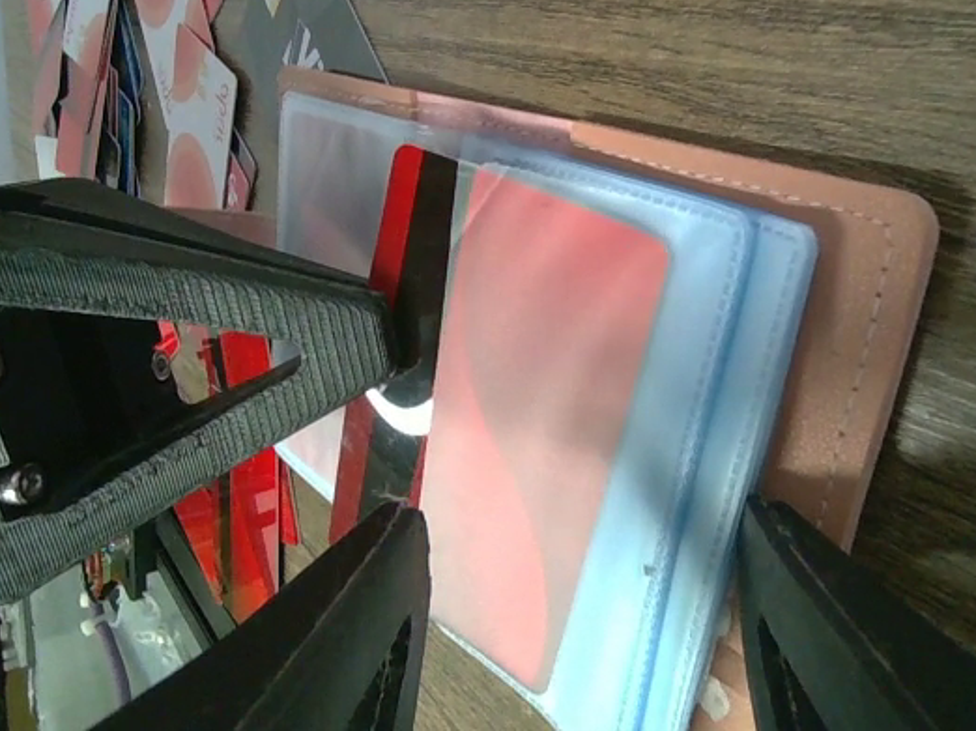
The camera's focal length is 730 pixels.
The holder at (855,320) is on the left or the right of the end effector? Right, that's it.
